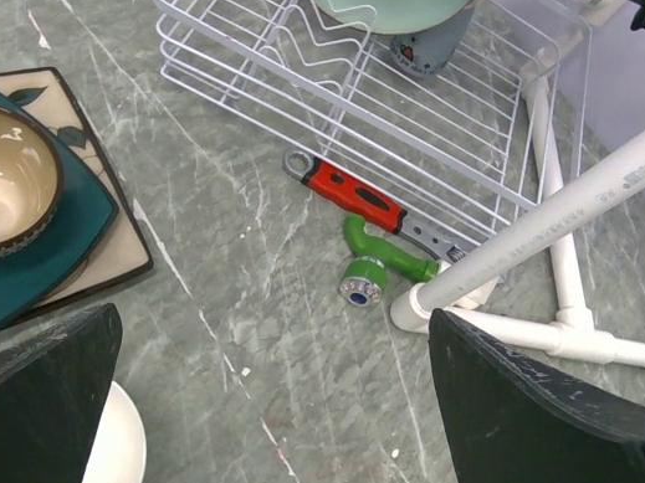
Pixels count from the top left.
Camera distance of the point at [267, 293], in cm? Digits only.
46.4
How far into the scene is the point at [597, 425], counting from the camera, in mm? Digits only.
73
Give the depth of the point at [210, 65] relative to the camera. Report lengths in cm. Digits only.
54.9
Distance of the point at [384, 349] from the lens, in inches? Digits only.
19.0
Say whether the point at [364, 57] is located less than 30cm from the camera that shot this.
No
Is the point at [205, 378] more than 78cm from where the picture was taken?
No
